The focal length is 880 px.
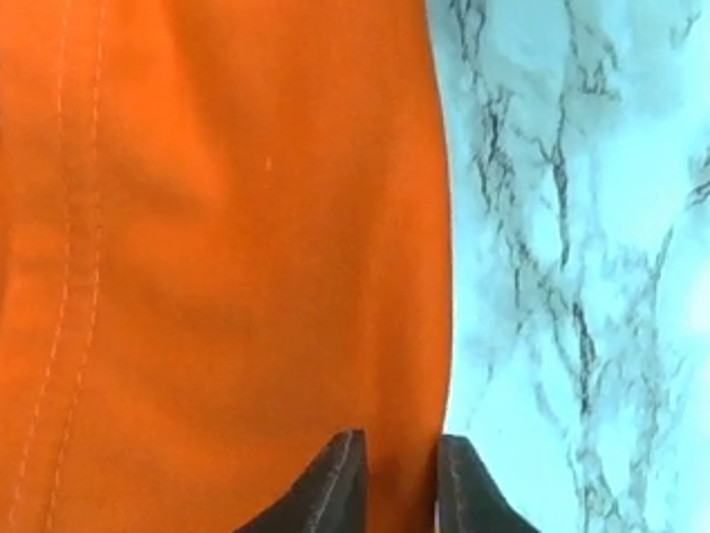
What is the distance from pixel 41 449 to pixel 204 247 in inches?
1.79

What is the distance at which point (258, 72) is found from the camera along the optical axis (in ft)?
0.531

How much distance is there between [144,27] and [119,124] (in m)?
0.018

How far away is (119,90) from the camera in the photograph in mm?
159

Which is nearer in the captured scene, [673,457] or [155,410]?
[155,410]

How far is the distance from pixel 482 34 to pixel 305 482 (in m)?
0.154

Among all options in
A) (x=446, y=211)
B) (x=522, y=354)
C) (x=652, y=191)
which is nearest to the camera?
(x=446, y=211)

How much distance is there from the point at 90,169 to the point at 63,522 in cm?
6.2

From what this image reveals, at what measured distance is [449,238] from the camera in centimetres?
15.2

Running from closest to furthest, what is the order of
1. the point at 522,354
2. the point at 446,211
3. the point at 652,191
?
the point at 446,211 < the point at 522,354 < the point at 652,191

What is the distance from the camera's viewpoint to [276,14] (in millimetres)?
162

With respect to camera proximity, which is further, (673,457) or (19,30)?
(673,457)

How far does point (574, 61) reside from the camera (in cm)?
24.5

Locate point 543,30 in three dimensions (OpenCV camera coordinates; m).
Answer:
(0.052, -0.065, 0.243)

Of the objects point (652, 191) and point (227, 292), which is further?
point (652, 191)

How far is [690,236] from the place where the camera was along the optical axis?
0.253 m

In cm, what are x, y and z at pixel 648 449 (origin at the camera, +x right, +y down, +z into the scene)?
(8.3, 5.1, 23.8)

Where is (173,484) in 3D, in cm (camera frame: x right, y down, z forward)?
(-3.2, 3.9, 15.8)

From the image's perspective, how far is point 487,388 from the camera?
0.223 meters

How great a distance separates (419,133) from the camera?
0.502 feet

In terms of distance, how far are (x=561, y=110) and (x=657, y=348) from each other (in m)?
0.072

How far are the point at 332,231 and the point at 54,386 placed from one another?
5.7 centimetres

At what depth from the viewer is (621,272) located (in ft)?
0.796
